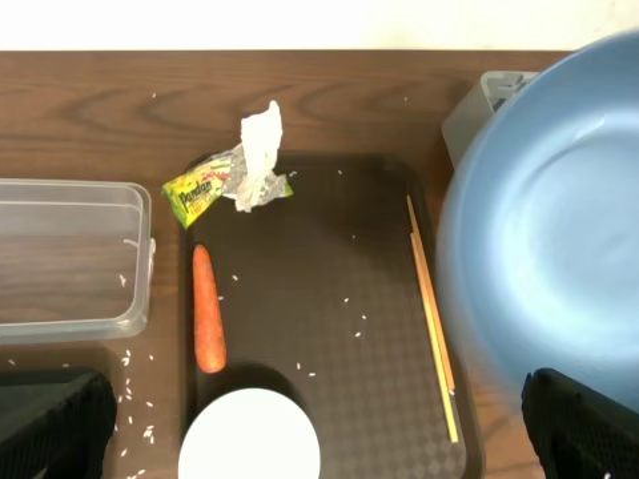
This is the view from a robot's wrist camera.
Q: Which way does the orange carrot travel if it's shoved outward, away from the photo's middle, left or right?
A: Left.
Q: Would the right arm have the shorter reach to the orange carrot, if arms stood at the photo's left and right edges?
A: No.
